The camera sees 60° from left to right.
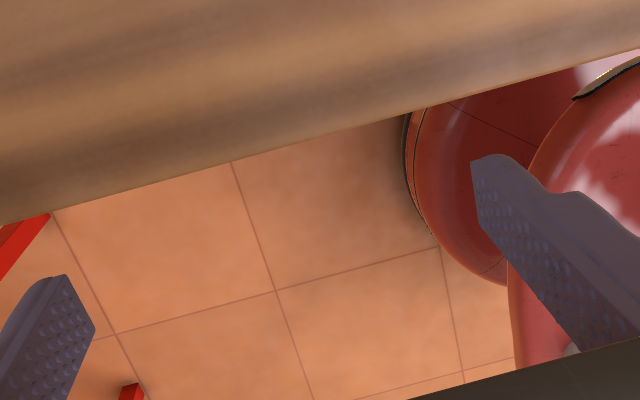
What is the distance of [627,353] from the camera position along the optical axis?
0.062m

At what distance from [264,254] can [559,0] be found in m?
0.898

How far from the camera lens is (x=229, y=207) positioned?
0.975 m

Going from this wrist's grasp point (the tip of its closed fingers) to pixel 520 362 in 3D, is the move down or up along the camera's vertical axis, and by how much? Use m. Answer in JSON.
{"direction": "down", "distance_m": 0.169}

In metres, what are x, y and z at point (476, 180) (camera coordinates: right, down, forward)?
(0.040, -0.005, 0.143)

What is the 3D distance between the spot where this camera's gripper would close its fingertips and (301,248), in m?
0.875

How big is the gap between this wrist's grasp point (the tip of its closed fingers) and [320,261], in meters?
0.893

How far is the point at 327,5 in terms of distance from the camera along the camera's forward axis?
0.147 metres

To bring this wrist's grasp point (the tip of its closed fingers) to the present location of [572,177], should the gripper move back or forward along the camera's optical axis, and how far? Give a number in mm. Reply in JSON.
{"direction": "forward", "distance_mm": 354}

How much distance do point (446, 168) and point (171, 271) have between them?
1.749ft

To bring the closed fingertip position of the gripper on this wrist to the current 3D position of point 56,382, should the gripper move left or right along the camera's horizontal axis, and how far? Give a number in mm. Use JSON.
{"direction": "left", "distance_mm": 50}

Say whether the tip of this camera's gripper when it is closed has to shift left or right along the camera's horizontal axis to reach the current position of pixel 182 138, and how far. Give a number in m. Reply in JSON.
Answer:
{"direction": "left", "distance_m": 0.027}

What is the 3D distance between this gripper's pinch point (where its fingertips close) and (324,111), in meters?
0.041

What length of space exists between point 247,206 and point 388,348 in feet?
1.410

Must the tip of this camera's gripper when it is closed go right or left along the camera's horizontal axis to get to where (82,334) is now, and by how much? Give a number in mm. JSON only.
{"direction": "left", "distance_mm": 52}

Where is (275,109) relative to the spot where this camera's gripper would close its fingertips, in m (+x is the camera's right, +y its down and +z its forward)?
(-0.001, -0.039, 0.006)

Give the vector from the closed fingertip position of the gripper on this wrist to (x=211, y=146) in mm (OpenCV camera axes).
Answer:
(-20, -29, 8)

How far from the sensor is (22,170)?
0.517 ft

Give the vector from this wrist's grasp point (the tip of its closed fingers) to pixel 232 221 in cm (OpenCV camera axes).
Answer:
(-14.4, 2.5, 83.5)

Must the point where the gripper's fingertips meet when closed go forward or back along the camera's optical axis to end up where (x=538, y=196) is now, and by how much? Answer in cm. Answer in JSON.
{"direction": "back", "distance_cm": 3.2}
